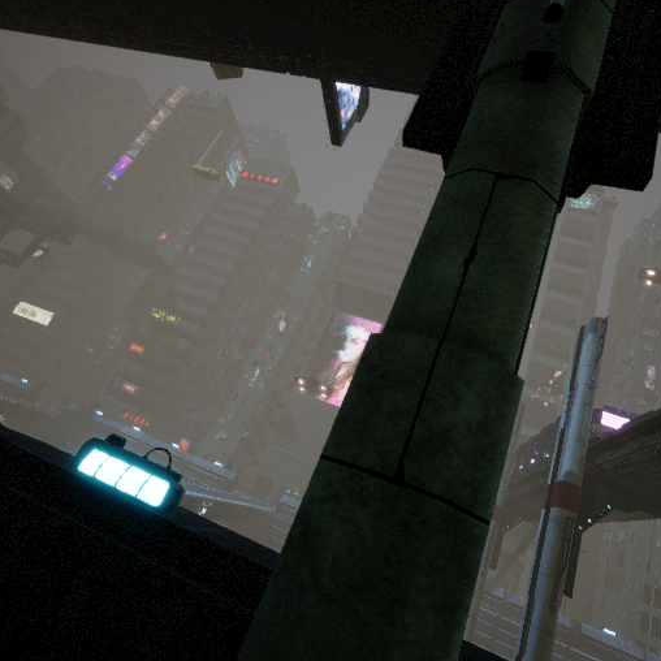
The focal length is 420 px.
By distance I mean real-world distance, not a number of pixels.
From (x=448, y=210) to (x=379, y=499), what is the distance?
1.57 m

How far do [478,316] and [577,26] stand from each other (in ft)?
7.39

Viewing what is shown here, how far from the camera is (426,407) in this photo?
173 centimetres

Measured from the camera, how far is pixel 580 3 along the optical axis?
110 inches

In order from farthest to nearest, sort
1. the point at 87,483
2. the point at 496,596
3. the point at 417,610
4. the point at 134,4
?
the point at 496,596 > the point at 134,4 > the point at 87,483 > the point at 417,610

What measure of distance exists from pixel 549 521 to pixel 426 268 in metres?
18.4

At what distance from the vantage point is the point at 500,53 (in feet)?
9.09

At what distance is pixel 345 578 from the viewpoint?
1.50 m

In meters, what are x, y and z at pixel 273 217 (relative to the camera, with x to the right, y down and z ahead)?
(-9.99, -20.16, 75.81)

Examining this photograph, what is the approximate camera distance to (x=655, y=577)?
46868mm

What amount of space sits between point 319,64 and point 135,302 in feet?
233

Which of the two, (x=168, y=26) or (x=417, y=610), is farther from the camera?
(x=168, y=26)

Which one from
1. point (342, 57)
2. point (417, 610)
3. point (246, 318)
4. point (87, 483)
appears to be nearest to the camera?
point (417, 610)

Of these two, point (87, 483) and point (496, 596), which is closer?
point (87, 483)

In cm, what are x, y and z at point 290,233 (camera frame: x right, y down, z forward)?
(-683, -1703, 7414)

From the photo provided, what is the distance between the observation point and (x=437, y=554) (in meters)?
1.51

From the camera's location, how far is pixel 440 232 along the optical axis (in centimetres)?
223

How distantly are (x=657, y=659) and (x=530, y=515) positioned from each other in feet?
69.9

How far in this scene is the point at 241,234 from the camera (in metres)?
73.7

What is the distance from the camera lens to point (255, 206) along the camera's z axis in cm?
7673

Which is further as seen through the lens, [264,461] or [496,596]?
[264,461]

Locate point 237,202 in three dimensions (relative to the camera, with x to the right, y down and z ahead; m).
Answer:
(-16.87, -23.44, 77.82)

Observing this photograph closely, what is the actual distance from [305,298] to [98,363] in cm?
3430
